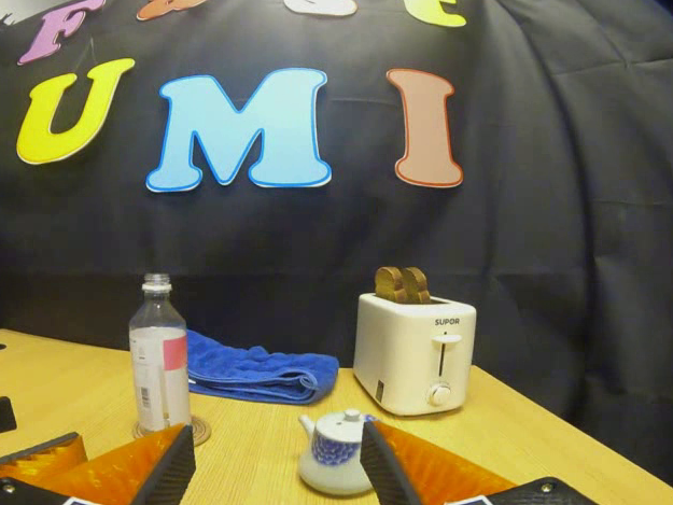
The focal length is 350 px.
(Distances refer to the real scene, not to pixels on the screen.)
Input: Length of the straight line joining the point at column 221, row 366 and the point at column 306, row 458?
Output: 30 cm
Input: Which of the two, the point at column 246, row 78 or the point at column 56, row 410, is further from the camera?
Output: The point at column 246, row 78
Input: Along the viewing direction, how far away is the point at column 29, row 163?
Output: 51 cm
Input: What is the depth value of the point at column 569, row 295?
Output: 56 cm
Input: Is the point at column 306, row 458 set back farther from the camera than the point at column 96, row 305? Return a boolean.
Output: False
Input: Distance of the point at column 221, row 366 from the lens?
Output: 49 cm
